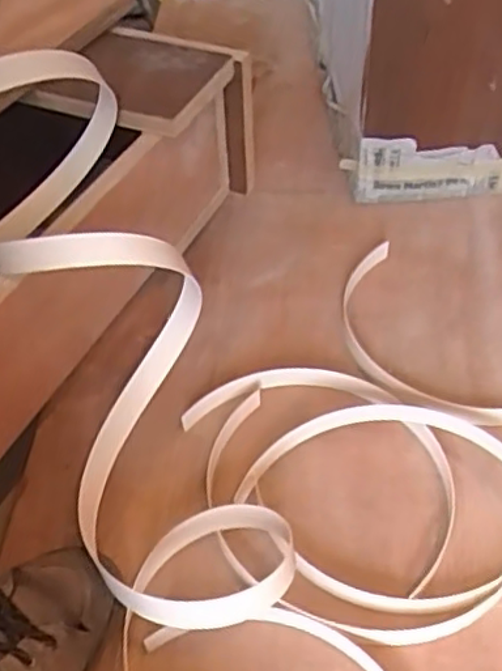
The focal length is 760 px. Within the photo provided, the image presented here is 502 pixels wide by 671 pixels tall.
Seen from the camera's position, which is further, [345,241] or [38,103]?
[345,241]

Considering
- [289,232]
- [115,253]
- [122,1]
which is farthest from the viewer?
[289,232]

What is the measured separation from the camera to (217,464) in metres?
0.634

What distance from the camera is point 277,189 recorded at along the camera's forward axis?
2.901ft

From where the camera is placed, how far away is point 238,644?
1.719ft

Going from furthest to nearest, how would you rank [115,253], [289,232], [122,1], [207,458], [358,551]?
1. [289,232]
2. [122,1]
3. [207,458]
4. [358,551]
5. [115,253]

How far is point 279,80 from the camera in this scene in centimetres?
105.8

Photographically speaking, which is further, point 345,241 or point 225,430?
point 345,241

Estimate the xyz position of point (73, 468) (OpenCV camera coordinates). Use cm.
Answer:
(-14.5, 10.9, 62.1)

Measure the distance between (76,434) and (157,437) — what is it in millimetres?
70

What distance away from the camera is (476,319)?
72.7 cm

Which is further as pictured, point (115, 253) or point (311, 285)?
point (311, 285)

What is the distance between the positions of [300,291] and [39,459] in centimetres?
29.8

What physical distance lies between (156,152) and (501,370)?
364mm

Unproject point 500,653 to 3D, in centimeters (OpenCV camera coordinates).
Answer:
(17.2, 21.9, 52.2)

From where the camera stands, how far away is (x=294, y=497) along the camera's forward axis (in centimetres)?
61.5

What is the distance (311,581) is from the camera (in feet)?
1.795

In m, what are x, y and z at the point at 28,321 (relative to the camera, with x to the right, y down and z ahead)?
(-0.164, -0.010, 0.560)

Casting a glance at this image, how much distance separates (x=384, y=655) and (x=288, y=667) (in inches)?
2.70

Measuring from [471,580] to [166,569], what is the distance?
22.5cm

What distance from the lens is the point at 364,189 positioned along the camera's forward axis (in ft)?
2.726

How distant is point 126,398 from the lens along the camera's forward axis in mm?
582

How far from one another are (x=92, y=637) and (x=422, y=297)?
1.429ft
